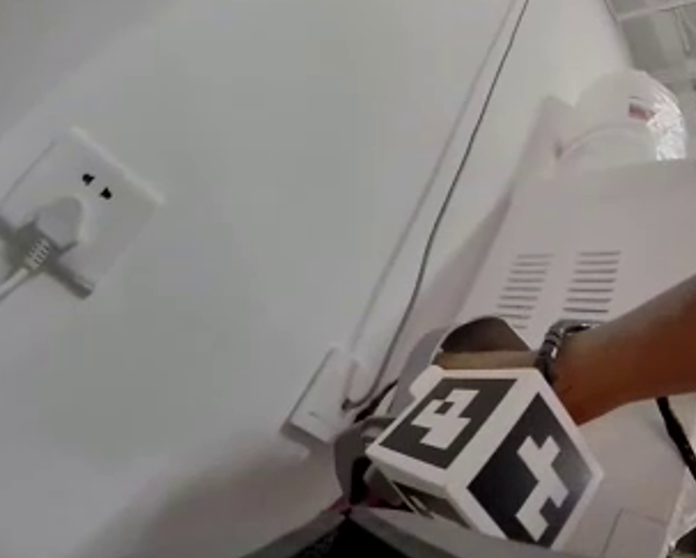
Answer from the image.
Locate a wall socket with one point. -> (83, 212)
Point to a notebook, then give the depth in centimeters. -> not in frame
Give me the direct distance from the spot at (129, 239) to the spot at (444, 467). -> approximately 24.4 cm
